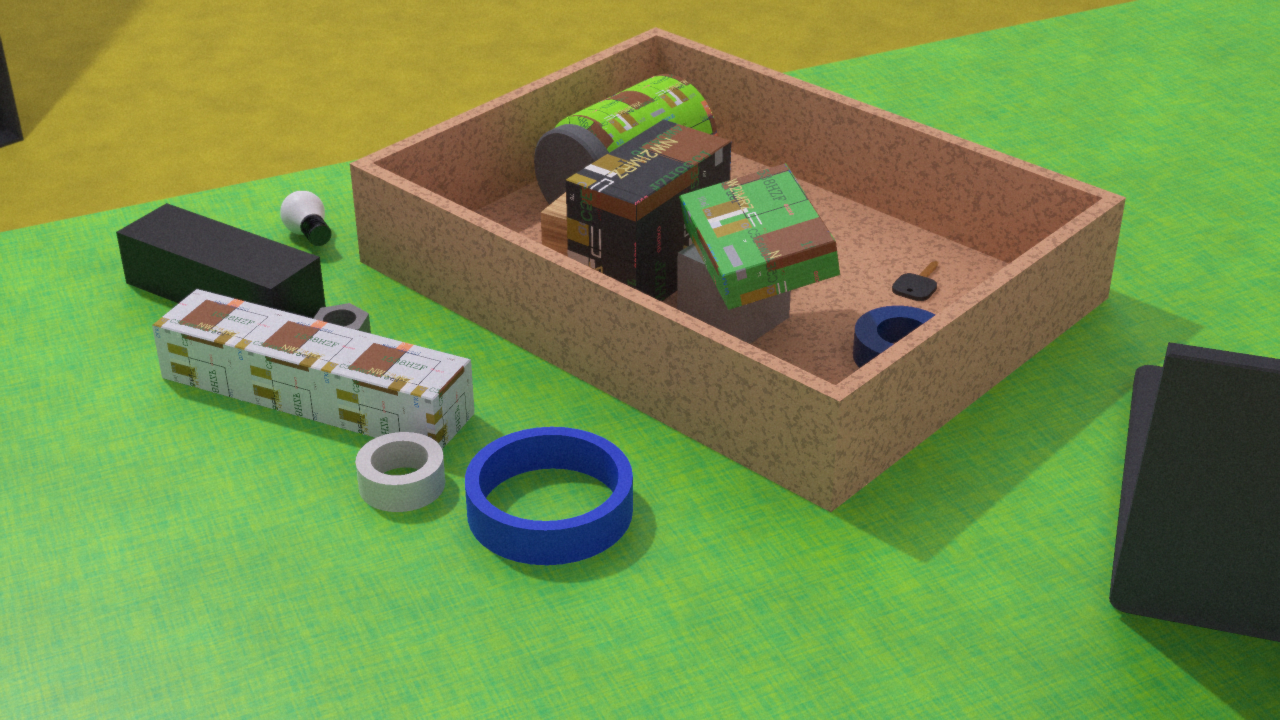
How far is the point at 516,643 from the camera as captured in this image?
86.8 centimetres

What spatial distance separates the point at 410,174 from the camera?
45.91 inches

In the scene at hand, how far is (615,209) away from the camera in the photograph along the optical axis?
42.25 inches

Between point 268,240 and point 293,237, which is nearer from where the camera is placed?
point 268,240

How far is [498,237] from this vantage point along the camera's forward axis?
1.057 metres

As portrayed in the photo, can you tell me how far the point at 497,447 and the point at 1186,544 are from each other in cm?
36.9

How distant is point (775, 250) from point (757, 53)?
6.436 ft

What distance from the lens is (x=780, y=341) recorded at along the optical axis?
1.089 metres

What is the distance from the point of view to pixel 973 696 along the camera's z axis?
0.837m

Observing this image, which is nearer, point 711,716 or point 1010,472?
point 711,716

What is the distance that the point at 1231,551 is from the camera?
82.0 centimetres

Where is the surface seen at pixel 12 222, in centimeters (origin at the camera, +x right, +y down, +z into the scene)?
(-89.0, -19.5, 245.5)

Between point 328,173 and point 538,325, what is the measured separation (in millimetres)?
298

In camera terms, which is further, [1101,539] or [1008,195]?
[1008,195]

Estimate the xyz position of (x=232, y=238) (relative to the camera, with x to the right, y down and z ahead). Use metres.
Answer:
(-0.265, -0.079, 1.125)

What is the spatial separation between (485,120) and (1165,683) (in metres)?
0.604

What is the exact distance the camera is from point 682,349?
98.2cm
